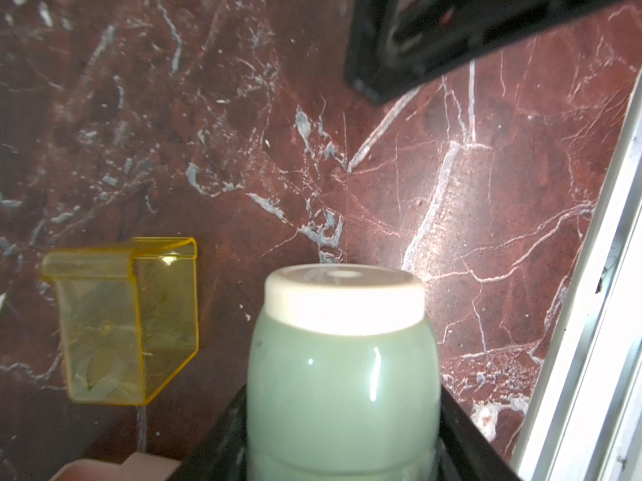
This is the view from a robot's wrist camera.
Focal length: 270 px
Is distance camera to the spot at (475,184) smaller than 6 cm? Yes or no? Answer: No
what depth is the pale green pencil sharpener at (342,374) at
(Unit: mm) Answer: ~60 mm
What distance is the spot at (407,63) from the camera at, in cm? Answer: ~7.0 cm
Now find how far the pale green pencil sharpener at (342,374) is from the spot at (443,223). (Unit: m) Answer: ~0.112 m
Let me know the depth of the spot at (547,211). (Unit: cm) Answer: ~14.3 cm
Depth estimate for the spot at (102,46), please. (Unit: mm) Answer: ~147 mm
